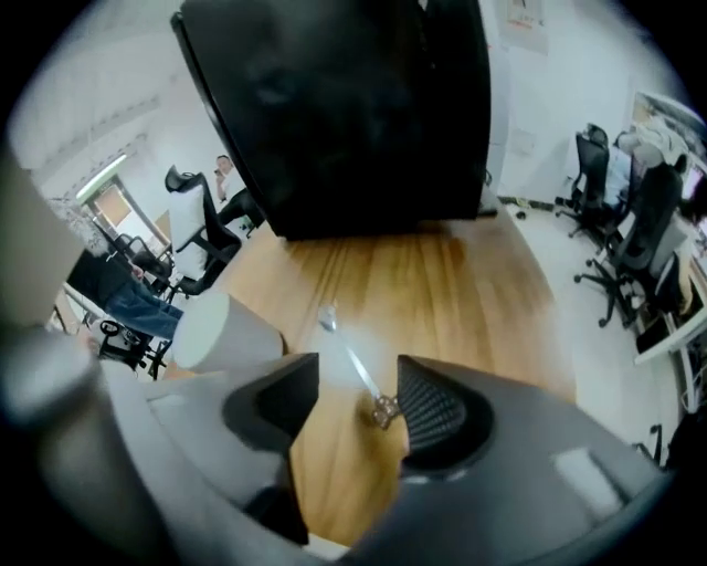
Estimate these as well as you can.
In this image, the depth of the white cup @ x=221, y=331 is roughly 110 mm.
The scene depth at the wooden table @ x=464, y=276 is 195 mm.
The camera is separated from the thin metal spoon @ x=366, y=378 by 151 mm.
Depth-wise, the spot at x=339, y=339 exceeds the spot at x=293, y=427 by 121 mm.
From the camera's viewpoint, the closer of the spot at x=270, y=310 and the spot at x=491, y=303 is the spot at x=491, y=303.
Between the spot at x=457, y=229 and the spot at x=382, y=367, the one lying at greater depth is the spot at x=457, y=229.
